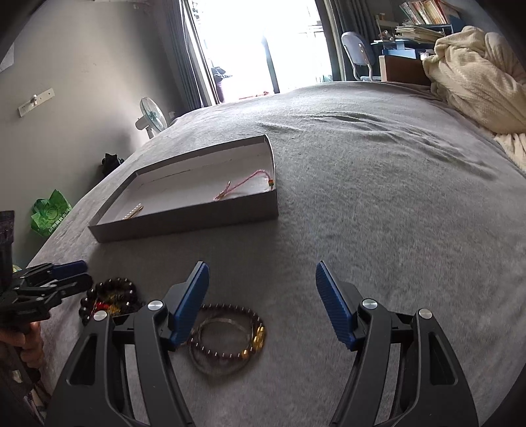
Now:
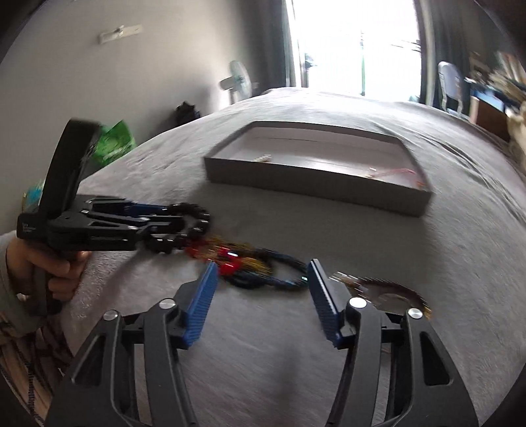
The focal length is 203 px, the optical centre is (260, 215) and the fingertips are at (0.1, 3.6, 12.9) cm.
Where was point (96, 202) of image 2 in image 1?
[28, 275]
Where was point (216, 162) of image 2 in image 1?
[98, 228]
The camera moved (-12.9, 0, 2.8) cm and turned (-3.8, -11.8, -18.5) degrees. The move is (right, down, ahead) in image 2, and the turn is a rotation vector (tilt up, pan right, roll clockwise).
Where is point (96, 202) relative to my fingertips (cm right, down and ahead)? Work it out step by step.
Match in image 1: (28, 275)
Lens distortion: too large to triangulate
Depth ≈ 16.9 cm
Right of the camera ≈ -18.1 cm
Down from the camera ≈ -1.4 cm
From the fingertips = (right, down, depth) − fingertips = (-18.1, -1.4, 16.9) − (0.1, 3.6, 12.9) = (-18.2, -5.0, 4.0) cm
Between the fingers? no
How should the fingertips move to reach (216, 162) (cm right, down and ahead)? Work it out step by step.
Match in image 1: (98, 228)
Lens distortion: too large to triangulate
Depth ≈ 24.2 cm
Right of the camera ≈ -5.5 cm
Down from the camera ≈ -6.6 cm
From the fingertips = (right, down, depth) − fingertips = (-5.5, -6.6, 24.2) − (0.1, 3.6, 12.9) = (-5.6, -10.2, 11.3) cm
Between the fingers? no
